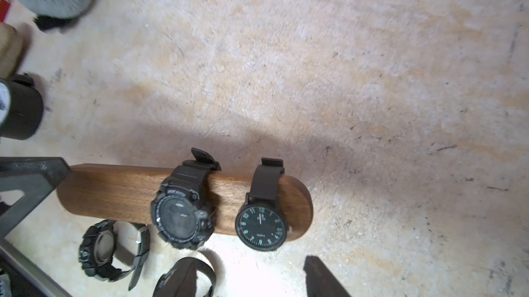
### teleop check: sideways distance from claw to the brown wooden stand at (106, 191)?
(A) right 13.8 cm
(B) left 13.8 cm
(B)

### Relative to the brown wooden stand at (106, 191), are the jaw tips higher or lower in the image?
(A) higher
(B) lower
(B)

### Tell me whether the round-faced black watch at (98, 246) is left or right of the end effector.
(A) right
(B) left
(B)

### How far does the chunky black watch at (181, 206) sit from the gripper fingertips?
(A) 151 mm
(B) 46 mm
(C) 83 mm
(C)

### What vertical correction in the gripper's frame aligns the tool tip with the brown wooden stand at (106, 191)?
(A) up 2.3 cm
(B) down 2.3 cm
(B)

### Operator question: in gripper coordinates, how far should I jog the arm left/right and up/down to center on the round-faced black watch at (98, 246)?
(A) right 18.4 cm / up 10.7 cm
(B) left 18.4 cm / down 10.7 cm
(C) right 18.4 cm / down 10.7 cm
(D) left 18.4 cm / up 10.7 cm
(B)

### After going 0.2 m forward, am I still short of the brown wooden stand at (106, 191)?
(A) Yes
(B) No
(B)

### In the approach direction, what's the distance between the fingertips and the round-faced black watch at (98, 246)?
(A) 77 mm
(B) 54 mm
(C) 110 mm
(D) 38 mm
(C)

